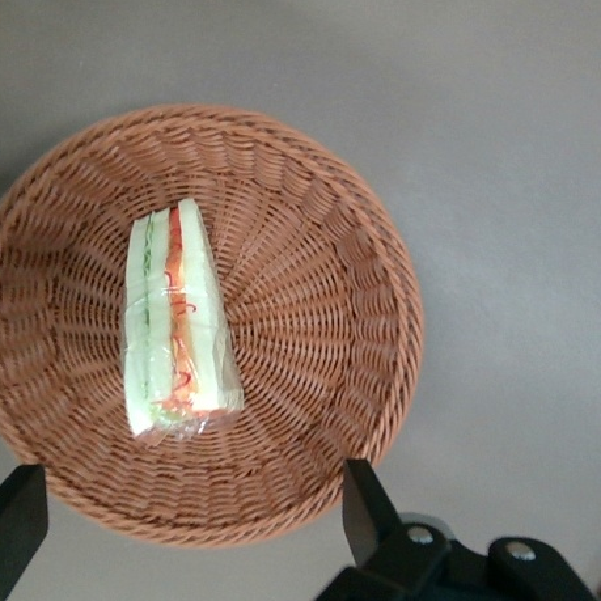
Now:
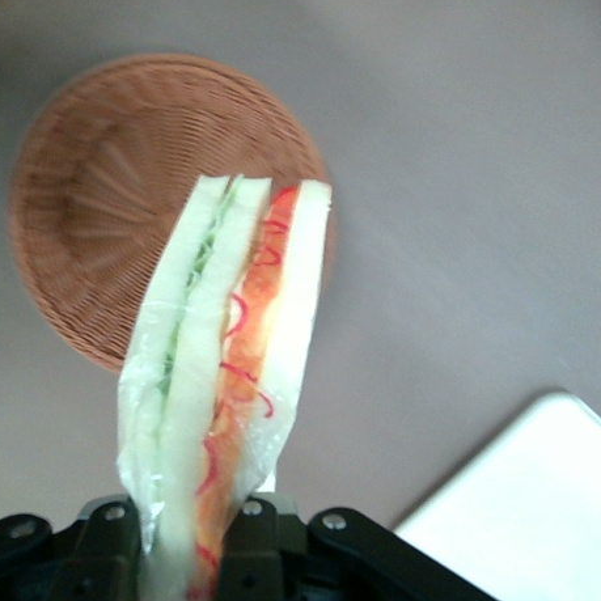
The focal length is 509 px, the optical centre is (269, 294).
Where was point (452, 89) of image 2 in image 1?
[510, 59]
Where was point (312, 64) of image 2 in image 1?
[322, 76]
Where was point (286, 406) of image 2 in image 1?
moved
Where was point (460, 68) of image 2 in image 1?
[513, 29]
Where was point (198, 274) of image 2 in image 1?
moved
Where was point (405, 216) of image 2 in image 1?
[491, 235]
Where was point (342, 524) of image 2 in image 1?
on the gripper
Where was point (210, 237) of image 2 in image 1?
moved
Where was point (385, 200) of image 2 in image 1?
[460, 222]
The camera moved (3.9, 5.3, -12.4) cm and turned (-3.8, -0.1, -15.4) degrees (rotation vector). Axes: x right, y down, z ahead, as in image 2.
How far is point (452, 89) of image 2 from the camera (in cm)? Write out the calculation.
Match in image 1: (510, 59)
Lens distortion: small
Without the rotation = (510, 59) rotated by (3.8, 0.1, 15.4) degrees = (578, 93)
Parallax in x = 578 - 452 = 126 px
Pixels from centre = 578 - 269 = 309 px
Depth = (focal length · move right - pixels from centre · move ahead) / parallax = (509 · 3.9 - 309 · (-12.4)) / 126 = (1985.1 - (-3831.6)) / 126 = 5816.7 / 126 = 46.2 cm
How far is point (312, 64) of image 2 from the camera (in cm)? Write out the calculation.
Match in image 1: (322, 76)
Lens distortion: small
Without the rotation = (322, 76) rotated by (3.8, 0.1, 15.4) degrees = (387, 58)
Parallax in x = 387 - 312 = 75 px
Pixels from centre = 387 - 269 = 118 px
Depth = (focal length · move right - pixels from centre · move ahead) / parallax = (509 · 3.9 - 118 · (-12.4)) / 75 = (1985.1 - (-1463.2)) / 75 = 3448.3 / 75 = 46.0 cm
